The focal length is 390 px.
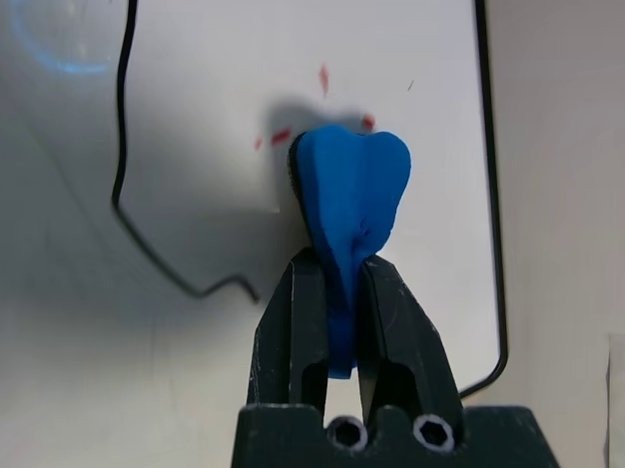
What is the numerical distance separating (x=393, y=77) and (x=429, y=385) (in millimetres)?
99

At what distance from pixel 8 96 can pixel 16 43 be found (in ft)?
0.044

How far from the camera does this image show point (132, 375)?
128 mm

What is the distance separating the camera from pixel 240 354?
138mm

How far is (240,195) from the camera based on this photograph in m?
0.125

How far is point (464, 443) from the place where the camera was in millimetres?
62

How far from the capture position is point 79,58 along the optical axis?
10.2 centimetres

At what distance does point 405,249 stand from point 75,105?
0.393 feet

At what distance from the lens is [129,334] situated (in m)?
0.124

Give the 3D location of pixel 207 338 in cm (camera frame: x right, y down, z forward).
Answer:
(-3.6, 3.6, 13.2)

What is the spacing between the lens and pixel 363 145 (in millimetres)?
113

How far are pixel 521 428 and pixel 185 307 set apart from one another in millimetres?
99

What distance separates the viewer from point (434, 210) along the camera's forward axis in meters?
0.153

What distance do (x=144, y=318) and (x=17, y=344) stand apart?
1.43 inches

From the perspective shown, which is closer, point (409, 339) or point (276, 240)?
point (409, 339)

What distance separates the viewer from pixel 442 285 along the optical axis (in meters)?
0.165

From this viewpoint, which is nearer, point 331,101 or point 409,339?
point 409,339

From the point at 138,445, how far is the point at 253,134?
0.114m

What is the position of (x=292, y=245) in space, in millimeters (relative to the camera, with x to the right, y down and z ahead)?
(-7, 4, 136)

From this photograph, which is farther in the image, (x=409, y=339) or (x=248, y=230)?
(x=248, y=230)

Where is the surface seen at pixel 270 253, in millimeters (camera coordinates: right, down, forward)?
(-14, 7, 134)
